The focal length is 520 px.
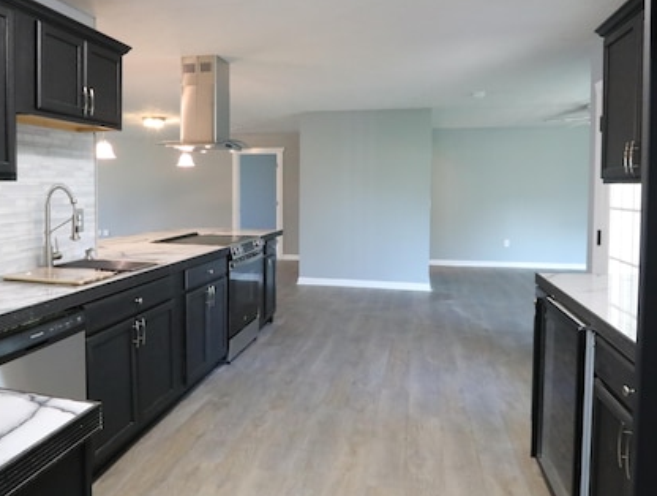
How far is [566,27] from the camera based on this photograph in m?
3.39

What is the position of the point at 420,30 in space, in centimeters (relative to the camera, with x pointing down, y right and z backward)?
(-144, 60, -338)

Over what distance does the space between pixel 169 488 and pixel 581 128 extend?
826cm

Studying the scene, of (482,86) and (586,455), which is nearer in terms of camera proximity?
(586,455)

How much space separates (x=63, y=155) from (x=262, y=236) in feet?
6.62

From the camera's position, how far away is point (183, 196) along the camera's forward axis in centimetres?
962

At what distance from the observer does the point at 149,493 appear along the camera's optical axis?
2219mm

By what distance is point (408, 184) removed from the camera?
6632 millimetres

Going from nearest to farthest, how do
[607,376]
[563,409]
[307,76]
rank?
[607,376]
[563,409]
[307,76]

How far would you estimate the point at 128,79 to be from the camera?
4773 mm

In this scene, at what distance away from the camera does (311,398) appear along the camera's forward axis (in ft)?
10.8

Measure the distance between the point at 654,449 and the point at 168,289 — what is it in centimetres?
233

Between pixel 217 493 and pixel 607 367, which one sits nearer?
pixel 607 367

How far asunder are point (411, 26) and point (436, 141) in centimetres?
560

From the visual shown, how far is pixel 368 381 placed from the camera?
362cm

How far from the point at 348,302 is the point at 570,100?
11.2 ft

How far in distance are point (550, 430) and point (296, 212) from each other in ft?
23.5

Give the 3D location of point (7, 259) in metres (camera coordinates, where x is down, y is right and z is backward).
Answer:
(0.06, -1.64, -2.50)

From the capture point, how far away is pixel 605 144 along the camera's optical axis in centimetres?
237

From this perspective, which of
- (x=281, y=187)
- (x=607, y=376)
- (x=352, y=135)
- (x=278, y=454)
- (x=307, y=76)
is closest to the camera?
(x=607, y=376)

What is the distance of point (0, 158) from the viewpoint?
6.80 feet

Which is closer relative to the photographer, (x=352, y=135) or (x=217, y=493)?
(x=217, y=493)

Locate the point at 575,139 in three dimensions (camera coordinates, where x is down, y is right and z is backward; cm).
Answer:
(-174, 387, -846)
